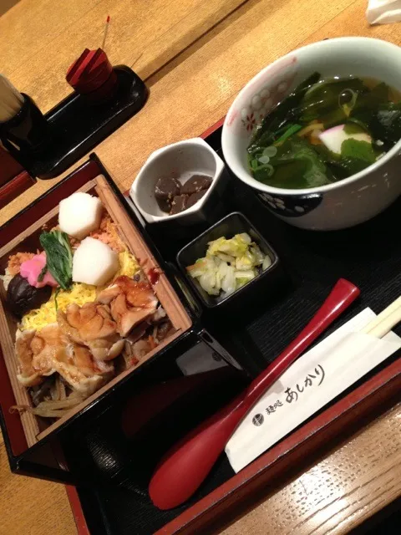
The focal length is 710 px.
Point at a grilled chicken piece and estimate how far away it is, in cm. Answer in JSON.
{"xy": [58, 360], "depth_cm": 43.9}
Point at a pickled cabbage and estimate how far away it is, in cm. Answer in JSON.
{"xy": [229, 265], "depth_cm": 47.3}
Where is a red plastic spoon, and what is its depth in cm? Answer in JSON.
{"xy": [229, 417], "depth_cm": 44.9}
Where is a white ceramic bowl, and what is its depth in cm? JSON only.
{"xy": [182, 170], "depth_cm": 53.4}
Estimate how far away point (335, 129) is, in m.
0.462
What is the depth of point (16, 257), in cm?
50.0
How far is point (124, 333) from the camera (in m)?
0.434
